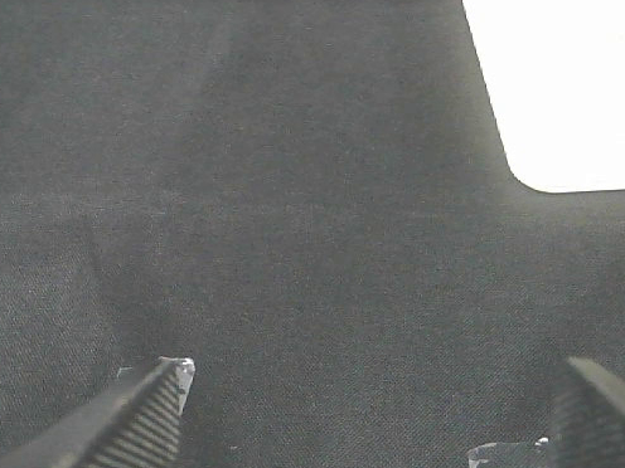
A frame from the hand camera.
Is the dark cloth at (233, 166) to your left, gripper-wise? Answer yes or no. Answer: Yes.
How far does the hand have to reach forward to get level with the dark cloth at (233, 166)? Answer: 0.393 meters.
